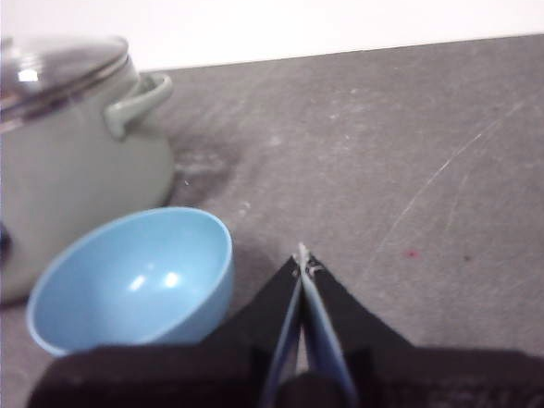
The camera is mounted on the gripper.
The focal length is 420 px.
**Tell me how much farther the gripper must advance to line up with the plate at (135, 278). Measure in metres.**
about 0.139 m

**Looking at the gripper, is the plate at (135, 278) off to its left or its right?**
left

